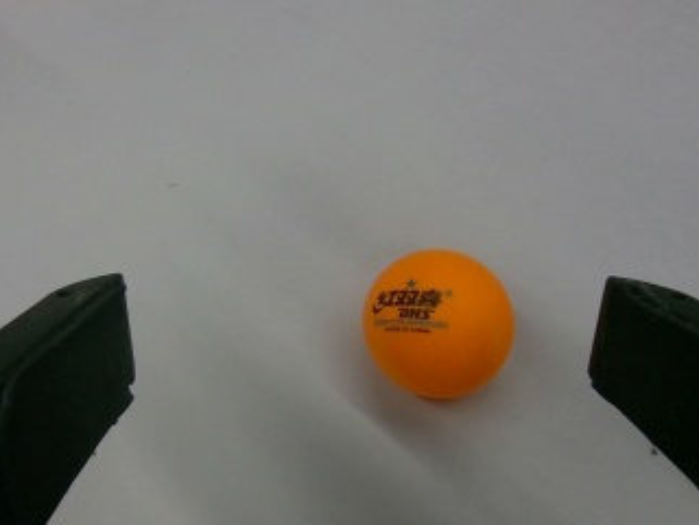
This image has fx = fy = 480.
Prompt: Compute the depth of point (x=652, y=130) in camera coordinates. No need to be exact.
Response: 20 centimetres

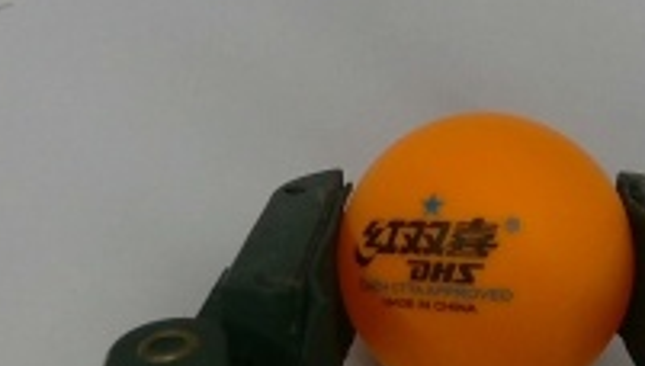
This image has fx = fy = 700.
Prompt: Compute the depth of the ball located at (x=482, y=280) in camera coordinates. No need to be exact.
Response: 7 centimetres

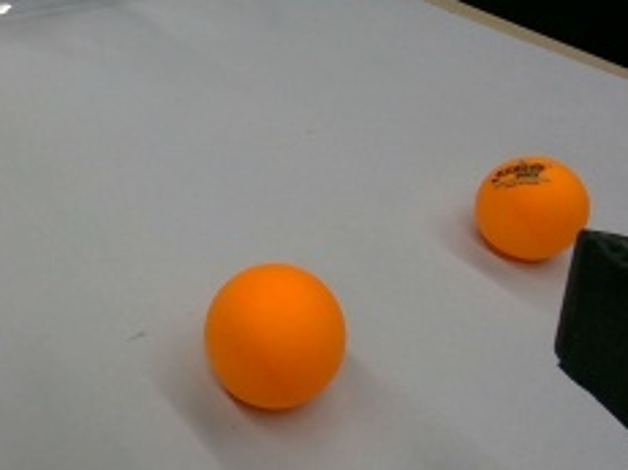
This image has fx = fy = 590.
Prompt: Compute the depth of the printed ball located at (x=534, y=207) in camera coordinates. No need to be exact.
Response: 23 centimetres

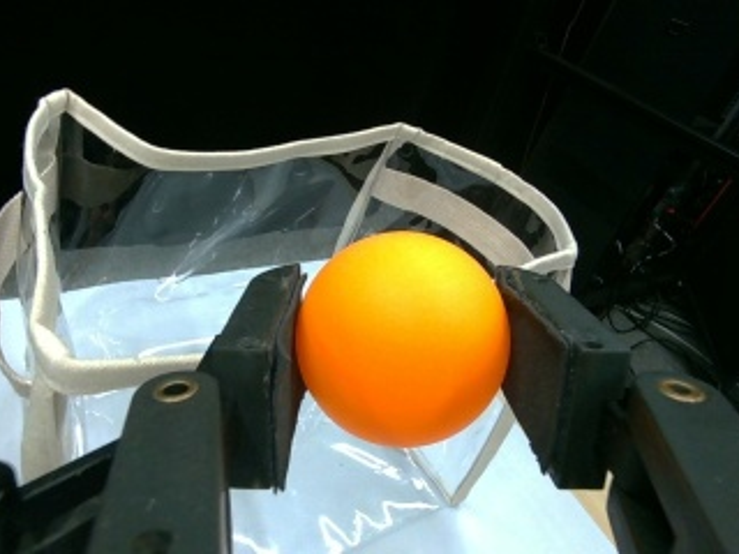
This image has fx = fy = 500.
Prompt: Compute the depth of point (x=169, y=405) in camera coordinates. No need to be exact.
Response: 6 centimetres

